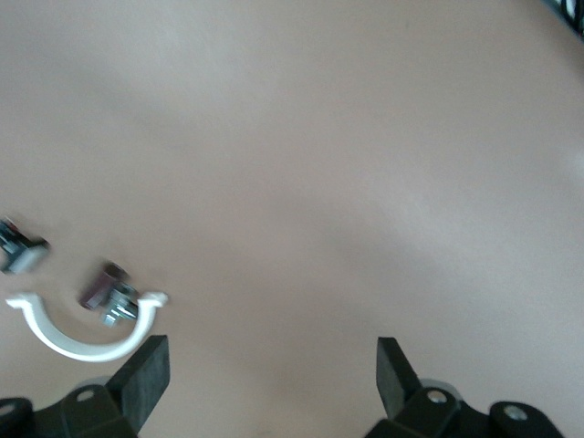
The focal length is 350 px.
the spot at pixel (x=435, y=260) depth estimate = 48.2 cm
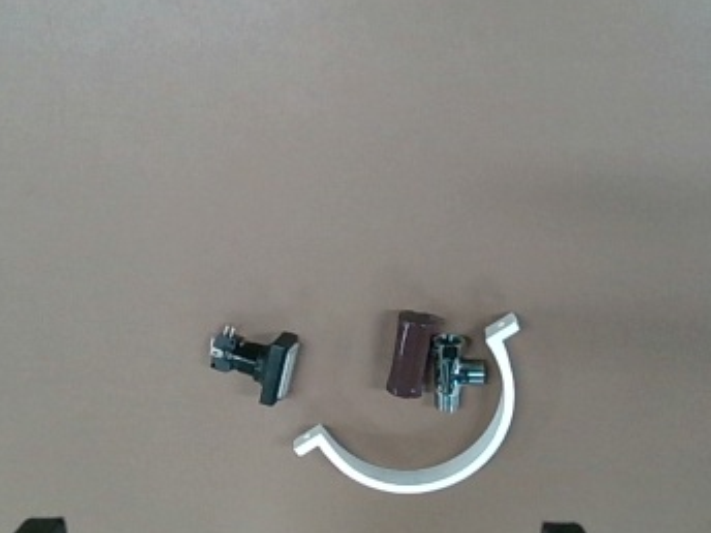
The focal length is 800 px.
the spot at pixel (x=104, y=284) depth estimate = 61.8 cm
